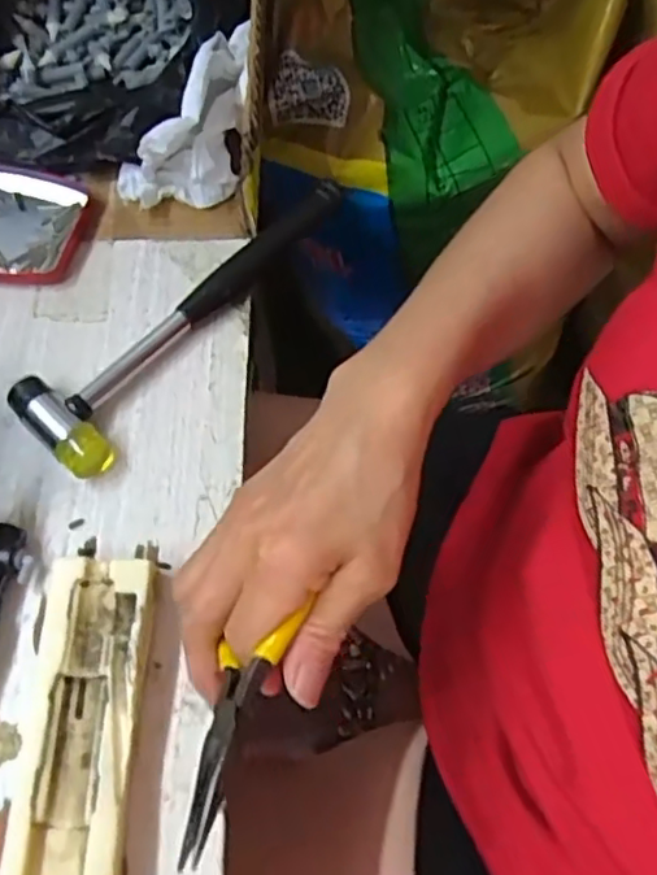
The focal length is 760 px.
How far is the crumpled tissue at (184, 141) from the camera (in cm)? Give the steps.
Edge pixels: (246, 20), (125, 203)
Actual size ≈ 13.9 cm
Apparent size = √((246 - 125)² + (203 - 20)²) = 219 px
Distance = focal length · actual size / apparent size = 760 · 13.9 / 219 = 48.2 cm
